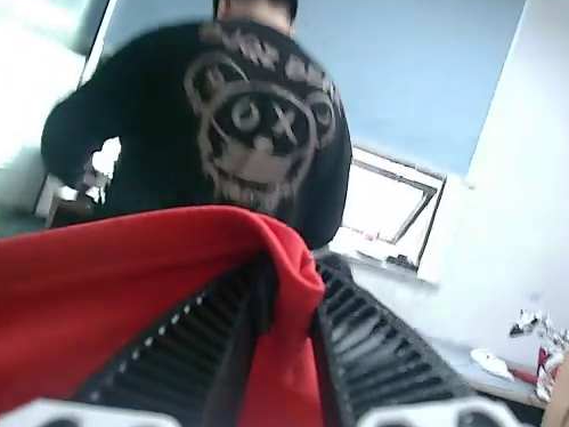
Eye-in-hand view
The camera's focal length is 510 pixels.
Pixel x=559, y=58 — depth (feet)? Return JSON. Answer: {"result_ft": 8.8}
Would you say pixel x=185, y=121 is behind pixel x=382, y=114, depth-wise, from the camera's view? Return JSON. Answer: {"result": false}
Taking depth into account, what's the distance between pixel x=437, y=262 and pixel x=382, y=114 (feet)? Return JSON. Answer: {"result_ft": 2.7}
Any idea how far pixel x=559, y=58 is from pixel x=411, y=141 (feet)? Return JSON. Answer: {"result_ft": 3.1}
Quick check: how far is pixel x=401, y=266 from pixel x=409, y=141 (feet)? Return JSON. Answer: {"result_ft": 2.2}
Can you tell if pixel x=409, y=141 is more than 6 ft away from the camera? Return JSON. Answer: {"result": true}
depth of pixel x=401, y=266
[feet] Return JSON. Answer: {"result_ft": 8.8}
